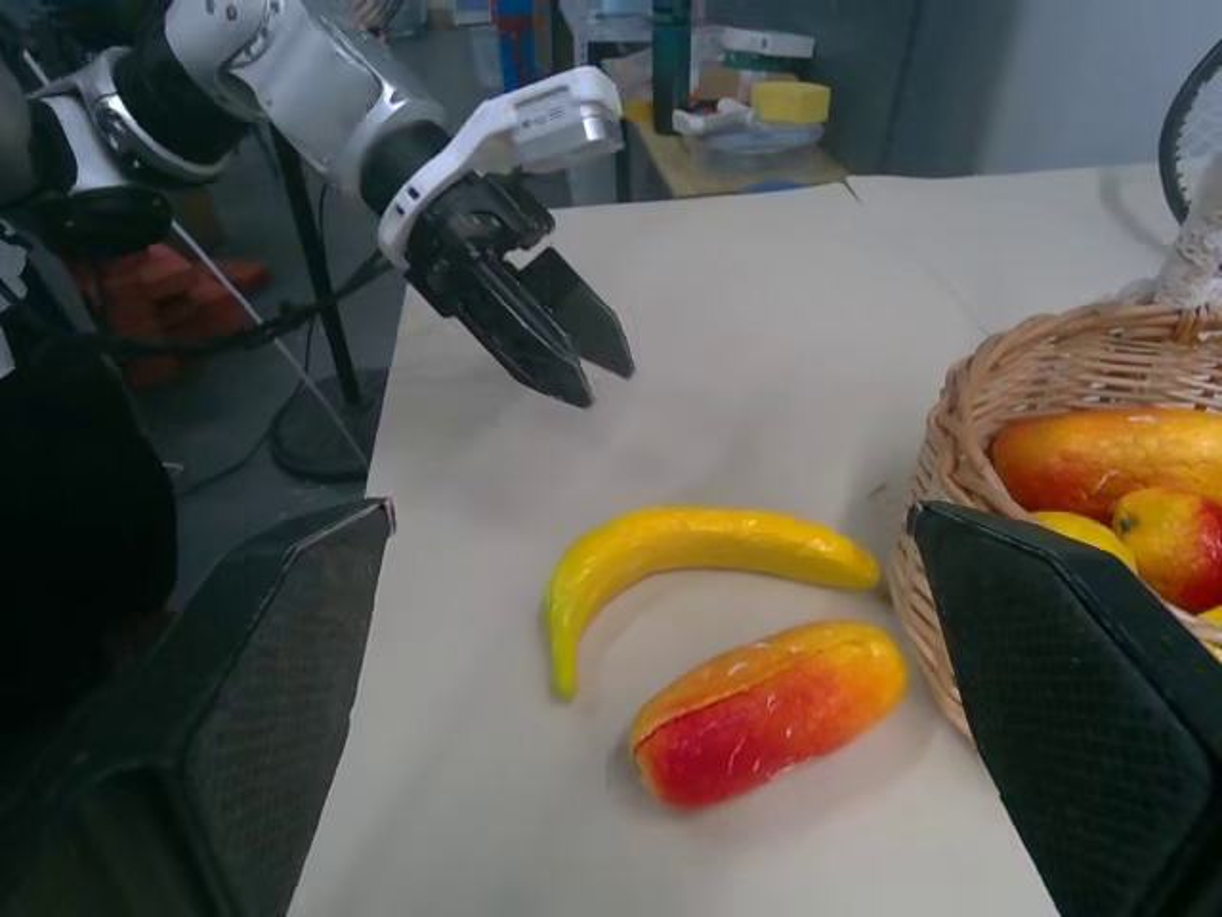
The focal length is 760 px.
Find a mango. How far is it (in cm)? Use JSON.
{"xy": [787, 698], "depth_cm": 25.2}
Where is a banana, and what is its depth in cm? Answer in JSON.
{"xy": [646, 543], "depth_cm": 32.4}
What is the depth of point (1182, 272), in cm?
31.4
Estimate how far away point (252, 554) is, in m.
0.07
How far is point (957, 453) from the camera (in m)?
0.27
